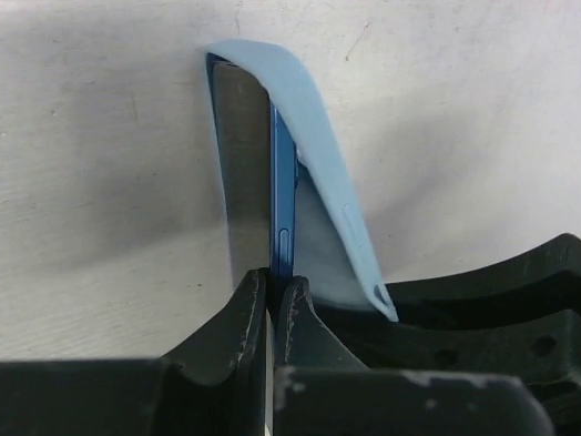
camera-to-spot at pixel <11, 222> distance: 15.6 cm
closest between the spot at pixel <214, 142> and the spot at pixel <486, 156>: The spot at pixel <214, 142>
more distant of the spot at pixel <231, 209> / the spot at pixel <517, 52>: The spot at pixel <517, 52>
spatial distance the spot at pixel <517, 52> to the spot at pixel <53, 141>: 26.1 cm
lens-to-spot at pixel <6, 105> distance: 14.5 cm
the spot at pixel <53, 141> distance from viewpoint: 15.5 cm
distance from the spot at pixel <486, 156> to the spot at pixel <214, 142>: 19.0 cm
